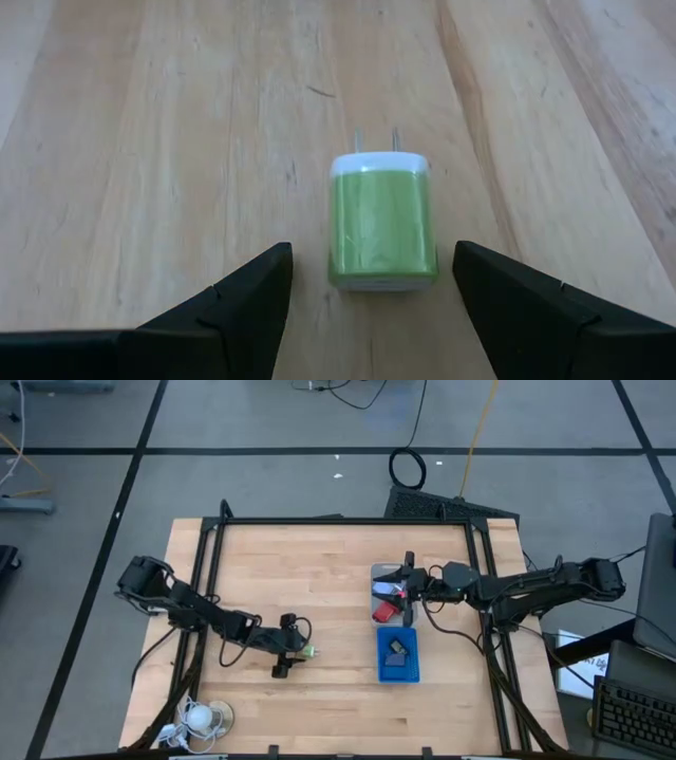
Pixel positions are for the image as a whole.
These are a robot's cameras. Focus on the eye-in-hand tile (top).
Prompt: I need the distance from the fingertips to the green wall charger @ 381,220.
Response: 0.027 metres

